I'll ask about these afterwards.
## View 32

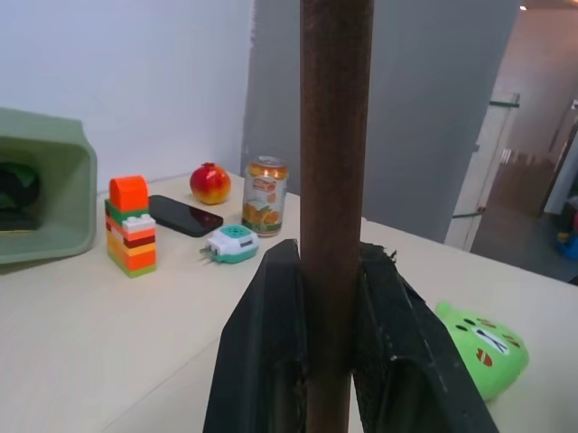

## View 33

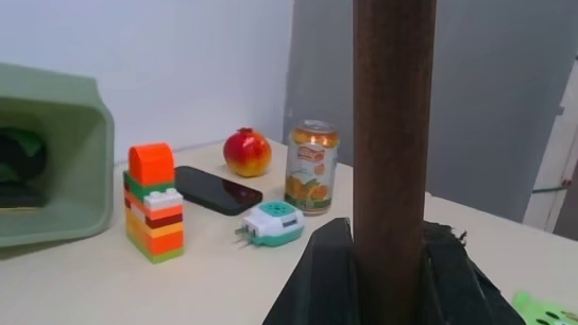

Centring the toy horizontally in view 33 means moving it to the right.
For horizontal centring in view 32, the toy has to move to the right.
